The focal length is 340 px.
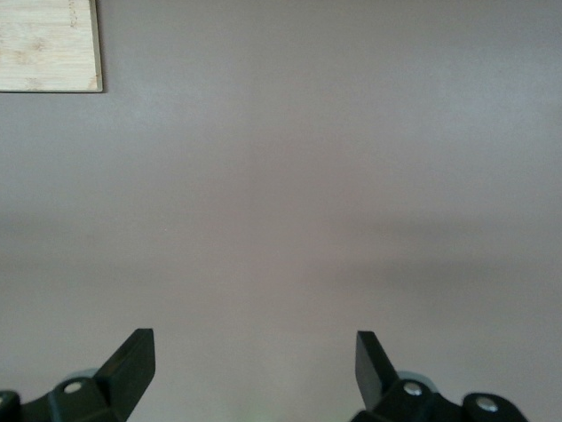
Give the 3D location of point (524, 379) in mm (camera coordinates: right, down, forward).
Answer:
(454, 315, 632)

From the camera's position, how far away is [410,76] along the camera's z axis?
53.0cm

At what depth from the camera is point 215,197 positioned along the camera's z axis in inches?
22.47

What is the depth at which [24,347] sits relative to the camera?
2.062ft

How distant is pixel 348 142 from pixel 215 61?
24.3cm

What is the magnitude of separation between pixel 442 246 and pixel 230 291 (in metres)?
0.374

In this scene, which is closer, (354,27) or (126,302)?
(354,27)

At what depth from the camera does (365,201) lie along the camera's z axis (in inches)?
22.42

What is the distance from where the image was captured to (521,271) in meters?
0.590

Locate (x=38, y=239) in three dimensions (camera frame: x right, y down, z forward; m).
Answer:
(-0.417, 0.049, 0.587)

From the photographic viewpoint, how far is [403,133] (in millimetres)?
548

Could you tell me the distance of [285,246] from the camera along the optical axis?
0.586m

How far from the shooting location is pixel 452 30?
1.694 feet

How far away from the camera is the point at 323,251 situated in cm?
58.7

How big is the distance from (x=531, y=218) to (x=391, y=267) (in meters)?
0.248

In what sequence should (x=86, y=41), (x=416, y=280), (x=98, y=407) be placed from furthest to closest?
(x=416, y=280) > (x=86, y=41) > (x=98, y=407)

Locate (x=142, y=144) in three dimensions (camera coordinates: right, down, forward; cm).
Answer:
(-22.4, -10.8, 55.5)

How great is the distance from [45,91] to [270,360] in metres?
0.585

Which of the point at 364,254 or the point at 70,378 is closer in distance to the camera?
the point at 364,254

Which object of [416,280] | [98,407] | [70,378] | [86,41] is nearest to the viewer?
[98,407]

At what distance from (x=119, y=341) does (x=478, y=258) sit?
2.152 feet

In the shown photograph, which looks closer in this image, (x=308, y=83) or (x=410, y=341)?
(x=308, y=83)

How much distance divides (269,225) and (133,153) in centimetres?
25.1
